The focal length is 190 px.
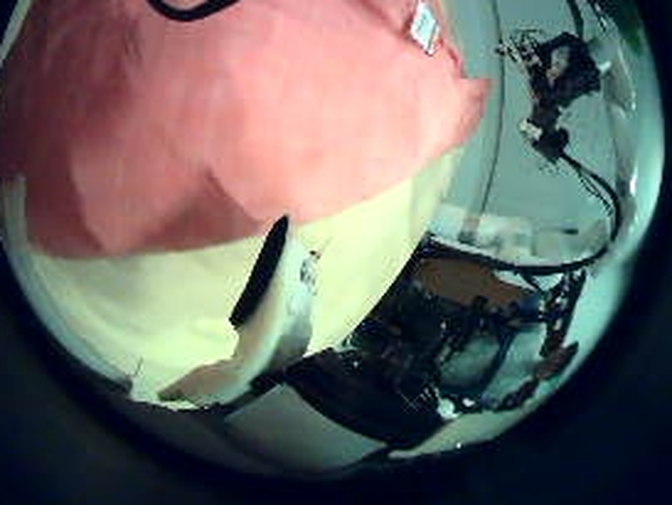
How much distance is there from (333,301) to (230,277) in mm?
149

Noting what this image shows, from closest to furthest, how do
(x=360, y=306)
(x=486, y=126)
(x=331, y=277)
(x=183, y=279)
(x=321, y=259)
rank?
(x=183, y=279) → (x=321, y=259) → (x=331, y=277) → (x=360, y=306) → (x=486, y=126)

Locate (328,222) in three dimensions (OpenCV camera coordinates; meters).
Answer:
(-0.006, -0.024, 0.162)

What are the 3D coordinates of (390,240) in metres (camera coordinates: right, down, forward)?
(0.080, -0.014, 0.289)

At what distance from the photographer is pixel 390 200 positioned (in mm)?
229

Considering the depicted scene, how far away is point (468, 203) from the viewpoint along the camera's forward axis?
1.298 meters

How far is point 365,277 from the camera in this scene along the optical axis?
28.5 cm

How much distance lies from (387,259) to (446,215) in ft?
0.907

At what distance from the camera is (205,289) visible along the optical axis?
11.6 centimetres

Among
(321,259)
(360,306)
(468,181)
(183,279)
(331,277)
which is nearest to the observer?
(183,279)

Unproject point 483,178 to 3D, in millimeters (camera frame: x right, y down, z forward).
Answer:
(1031, -359, 1048)

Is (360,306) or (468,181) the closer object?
(360,306)

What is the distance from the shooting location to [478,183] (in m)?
1.101

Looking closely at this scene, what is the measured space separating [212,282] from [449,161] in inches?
21.14

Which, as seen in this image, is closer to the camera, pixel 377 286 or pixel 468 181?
pixel 377 286

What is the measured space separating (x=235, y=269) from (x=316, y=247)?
69 millimetres

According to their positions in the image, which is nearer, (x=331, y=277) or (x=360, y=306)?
(x=331, y=277)

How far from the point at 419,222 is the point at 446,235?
0.181 m

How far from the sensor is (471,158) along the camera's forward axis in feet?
3.199

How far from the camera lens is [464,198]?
128.5 centimetres

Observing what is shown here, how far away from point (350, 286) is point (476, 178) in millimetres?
1339

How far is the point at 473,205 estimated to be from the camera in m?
1.292

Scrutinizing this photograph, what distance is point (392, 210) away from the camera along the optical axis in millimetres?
248
